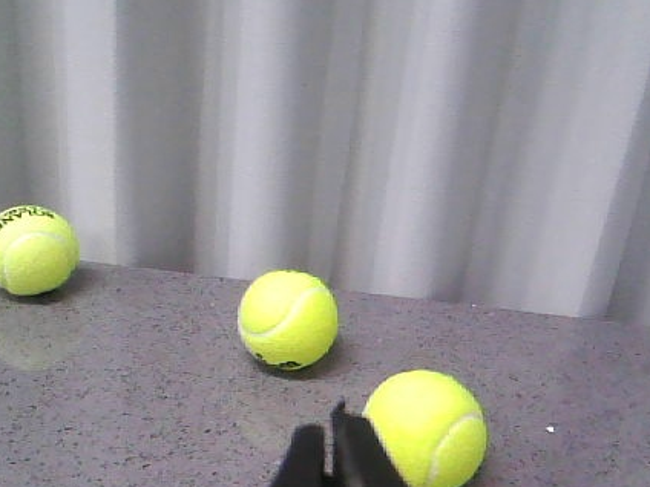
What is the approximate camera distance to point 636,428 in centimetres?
49.1

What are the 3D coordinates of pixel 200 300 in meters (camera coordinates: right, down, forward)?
(-0.099, 0.045, 0.593)

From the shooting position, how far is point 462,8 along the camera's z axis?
0.565 metres

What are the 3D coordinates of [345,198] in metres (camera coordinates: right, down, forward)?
(0.018, -0.039, 0.654)

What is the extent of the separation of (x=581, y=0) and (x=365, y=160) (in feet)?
0.665

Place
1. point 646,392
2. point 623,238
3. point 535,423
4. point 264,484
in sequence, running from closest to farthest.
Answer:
point 264,484, point 535,423, point 646,392, point 623,238

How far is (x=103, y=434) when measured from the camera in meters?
0.427

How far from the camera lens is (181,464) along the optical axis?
41.0cm

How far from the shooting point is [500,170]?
64.3 centimetres

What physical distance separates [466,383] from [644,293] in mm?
251

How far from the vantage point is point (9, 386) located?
0.461 meters

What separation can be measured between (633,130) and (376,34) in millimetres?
212

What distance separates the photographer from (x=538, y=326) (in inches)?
24.18

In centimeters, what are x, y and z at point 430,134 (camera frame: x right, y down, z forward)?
(8.3, -8.6, 60.1)

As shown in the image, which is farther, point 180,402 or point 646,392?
point 646,392

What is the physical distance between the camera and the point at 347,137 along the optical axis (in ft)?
2.071

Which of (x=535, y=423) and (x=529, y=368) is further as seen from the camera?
(x=529, y=368)

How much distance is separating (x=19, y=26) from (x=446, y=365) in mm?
428

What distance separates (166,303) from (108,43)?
0.656ft

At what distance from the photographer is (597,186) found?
61.1 cm

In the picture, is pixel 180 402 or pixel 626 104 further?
pixel 626 104

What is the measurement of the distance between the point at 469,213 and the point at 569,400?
0.640ft

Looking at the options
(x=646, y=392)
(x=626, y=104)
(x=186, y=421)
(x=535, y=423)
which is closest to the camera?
(x=186, y=421)
